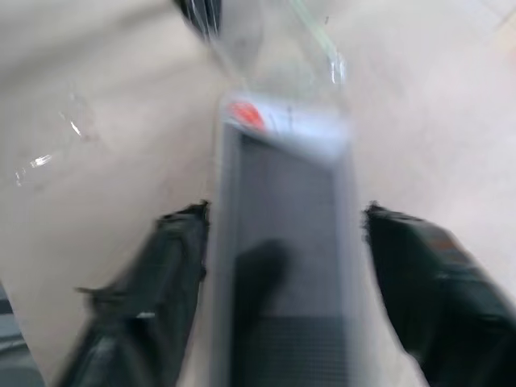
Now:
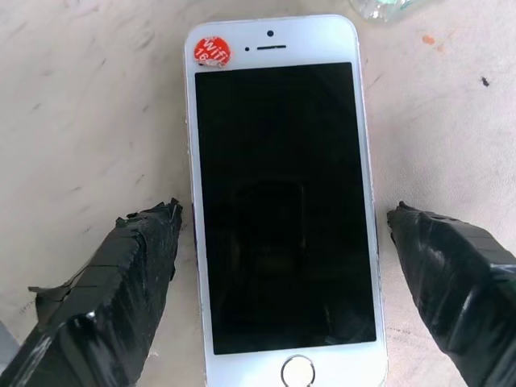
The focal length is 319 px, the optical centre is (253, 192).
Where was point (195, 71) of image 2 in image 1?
moved
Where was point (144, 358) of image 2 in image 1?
on the gripper
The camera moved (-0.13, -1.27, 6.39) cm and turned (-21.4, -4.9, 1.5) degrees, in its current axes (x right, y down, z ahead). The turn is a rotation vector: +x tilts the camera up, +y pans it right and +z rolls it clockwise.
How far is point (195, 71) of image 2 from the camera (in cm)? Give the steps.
Same point in image 1: it moved, so can't triangulate
Estimated depth ≈ 9.8 cm
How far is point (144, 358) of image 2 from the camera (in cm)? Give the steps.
Same point in image 1: it moves with the camera, so can't triangulate
Estimated depth ≈ 7.1 cm
